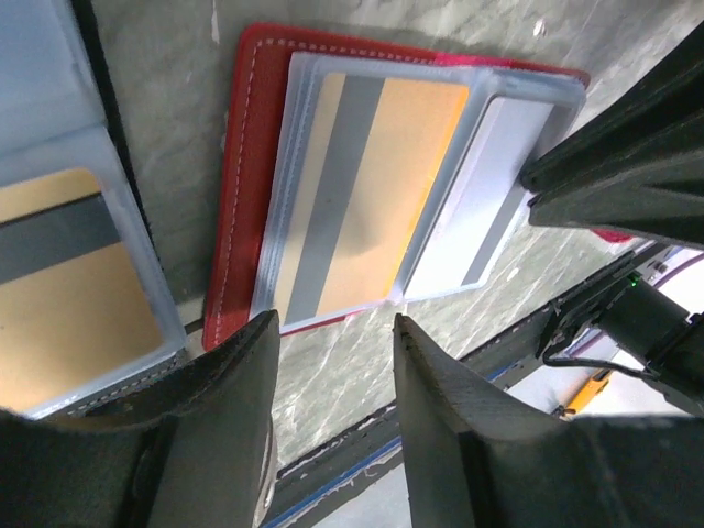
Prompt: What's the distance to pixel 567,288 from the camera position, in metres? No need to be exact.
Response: 0.39 m

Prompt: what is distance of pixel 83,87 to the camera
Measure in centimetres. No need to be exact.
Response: 8 cm

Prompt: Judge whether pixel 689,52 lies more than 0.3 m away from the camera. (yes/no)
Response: No

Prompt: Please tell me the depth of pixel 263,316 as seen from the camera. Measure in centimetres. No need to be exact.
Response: 14 cm

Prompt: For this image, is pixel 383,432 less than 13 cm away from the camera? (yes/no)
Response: No

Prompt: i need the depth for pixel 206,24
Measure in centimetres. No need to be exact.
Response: 10 cm

